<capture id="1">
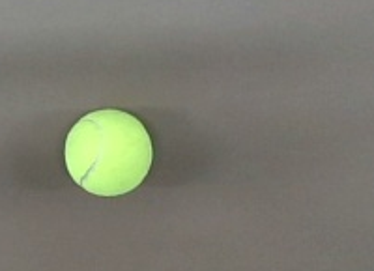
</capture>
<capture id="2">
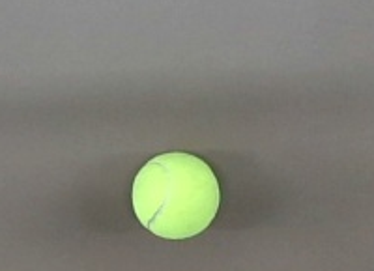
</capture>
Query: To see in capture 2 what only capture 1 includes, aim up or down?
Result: down
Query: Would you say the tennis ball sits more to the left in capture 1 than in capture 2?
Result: yes
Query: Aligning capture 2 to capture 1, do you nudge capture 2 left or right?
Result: left
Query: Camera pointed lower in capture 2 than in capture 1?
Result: no
